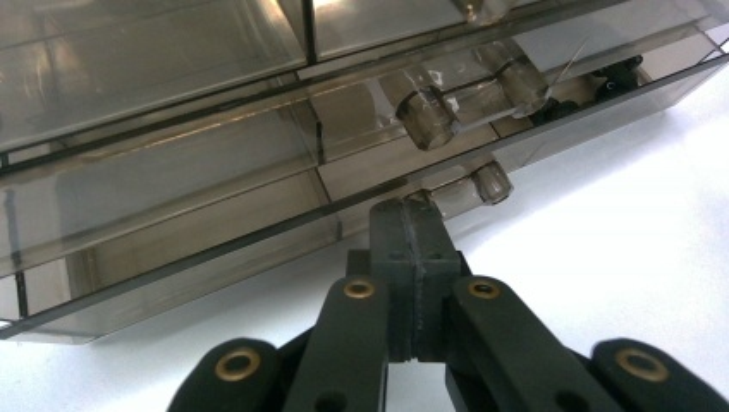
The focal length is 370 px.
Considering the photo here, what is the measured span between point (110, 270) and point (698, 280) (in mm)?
190

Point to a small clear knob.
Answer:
[492,182]

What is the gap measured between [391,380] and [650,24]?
12.4cm

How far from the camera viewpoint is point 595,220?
0.445 feet

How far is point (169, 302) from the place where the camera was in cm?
10.2

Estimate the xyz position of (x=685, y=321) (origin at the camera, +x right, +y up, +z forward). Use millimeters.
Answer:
(107, -39, 124)

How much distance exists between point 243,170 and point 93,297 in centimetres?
4.3

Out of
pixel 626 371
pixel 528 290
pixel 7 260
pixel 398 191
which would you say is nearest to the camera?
pixel 626 371

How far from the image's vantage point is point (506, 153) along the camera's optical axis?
0.109 metres

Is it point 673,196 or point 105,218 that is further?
point 673,196

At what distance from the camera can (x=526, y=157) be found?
0.126 metres

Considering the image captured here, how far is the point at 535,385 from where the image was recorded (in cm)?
4.0

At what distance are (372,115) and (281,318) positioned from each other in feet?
0.227

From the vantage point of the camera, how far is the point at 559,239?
0.132 meters

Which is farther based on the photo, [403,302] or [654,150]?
[654,150]

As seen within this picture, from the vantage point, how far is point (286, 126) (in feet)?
0.241

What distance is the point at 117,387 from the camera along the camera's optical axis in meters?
0.105

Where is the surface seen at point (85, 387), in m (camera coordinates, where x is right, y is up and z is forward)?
(-0.079, -0.051, 0.104)
